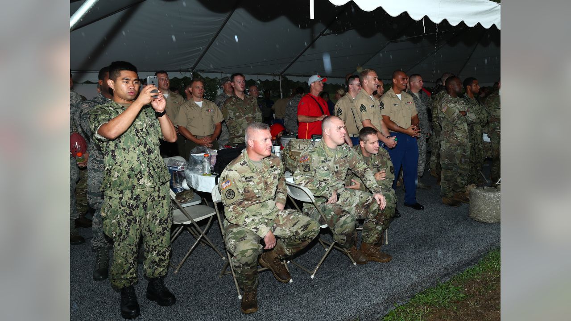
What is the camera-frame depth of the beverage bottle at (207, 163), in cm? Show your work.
Opposite edges: (206, 153), (206, 175)
Actual size parallel to the image plane: about 22.0 cm
Apparent size = 175 - 153 = 22 px
Focal length: about 410 px
Depth = focal length * actual size / apparent size = 410 * 22.0 / 22 = 410.0 cm
